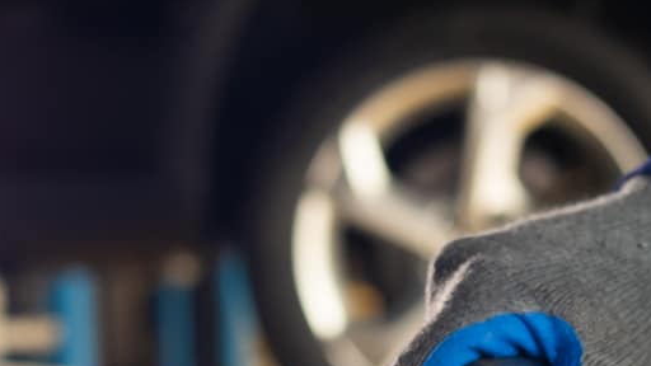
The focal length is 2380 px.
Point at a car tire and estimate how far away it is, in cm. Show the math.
Location: (385, 84)
Opposite edges: (260, 301), (607, 34)
Size in the image = sqrt((607 - 260)^2 + (301 - 34)^2) = 438 px
Real size: about 62.0 cm
Distance = focal length * real size / size in the image = 2380 * 62.0 / 438 = 336.9 cm
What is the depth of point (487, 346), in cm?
165.7
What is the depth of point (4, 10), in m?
3.26
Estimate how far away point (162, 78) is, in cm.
333.3
